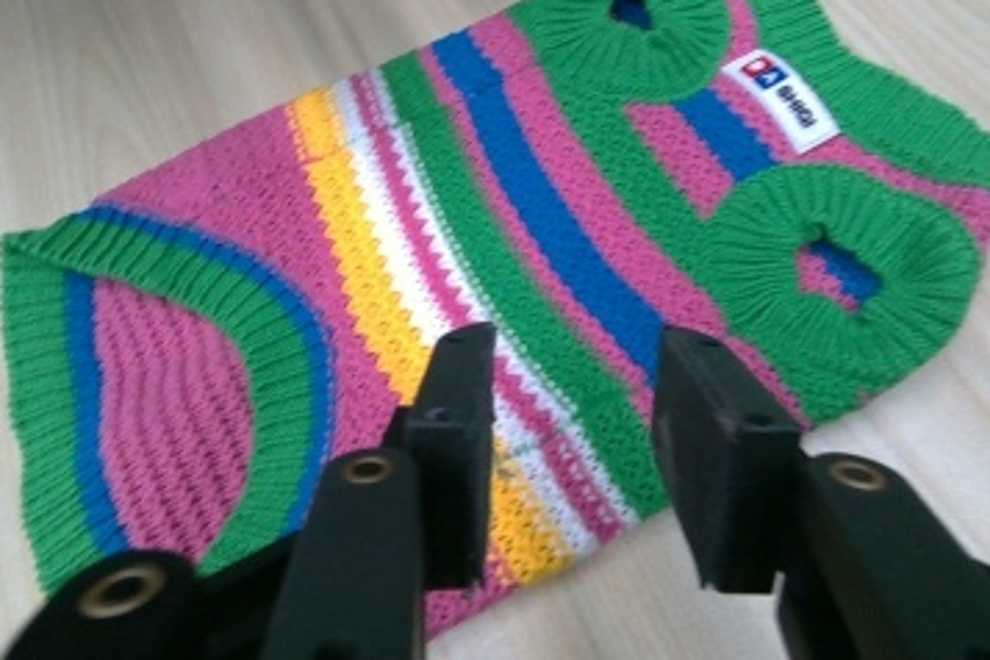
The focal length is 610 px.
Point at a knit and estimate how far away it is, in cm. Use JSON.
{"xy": [542, 181], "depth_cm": 17.7}
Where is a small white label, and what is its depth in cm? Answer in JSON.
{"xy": [763, 73], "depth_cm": 18.0}
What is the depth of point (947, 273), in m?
0.150
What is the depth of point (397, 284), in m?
0.168
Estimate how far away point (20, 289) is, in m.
0.176
